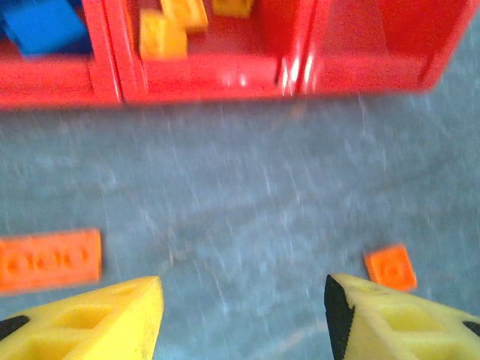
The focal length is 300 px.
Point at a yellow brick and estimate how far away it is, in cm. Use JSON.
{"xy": [162, 37], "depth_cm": 20.1}
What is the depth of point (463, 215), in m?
0.260
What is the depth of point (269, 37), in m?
0.225
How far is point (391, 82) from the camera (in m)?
0.228
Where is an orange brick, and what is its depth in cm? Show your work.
Position in the image: (58, 259)
Opposite edges: (47, 234), (52, 287)
Apparent span = sqrt((52 - 47)^2 + (287 - 234)^2) = 53 px
Actual span ≈ 3.4 cm
Depth = focal length * actual span / apparent span = 300 * 3.4 / 53 = 19.2 cm
